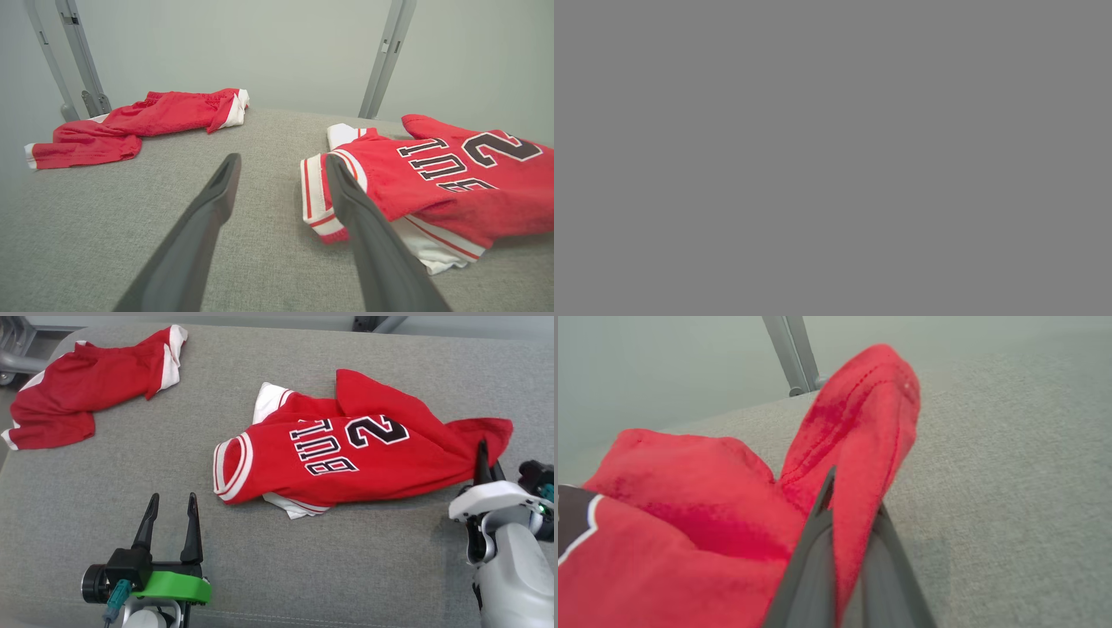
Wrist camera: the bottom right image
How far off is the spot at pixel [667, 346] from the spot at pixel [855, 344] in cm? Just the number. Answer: 38.2
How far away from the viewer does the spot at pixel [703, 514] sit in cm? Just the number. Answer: 13.1
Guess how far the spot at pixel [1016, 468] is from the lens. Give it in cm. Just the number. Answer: 17.7
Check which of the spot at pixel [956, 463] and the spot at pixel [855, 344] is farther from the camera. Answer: spot at pixel [855, 344]
